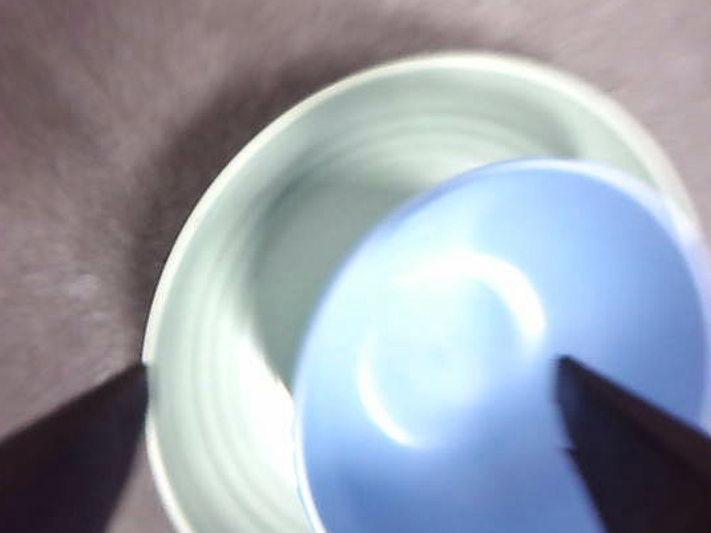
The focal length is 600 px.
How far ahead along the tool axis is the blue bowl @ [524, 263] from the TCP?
About 4 in

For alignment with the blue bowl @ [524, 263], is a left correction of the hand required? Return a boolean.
False

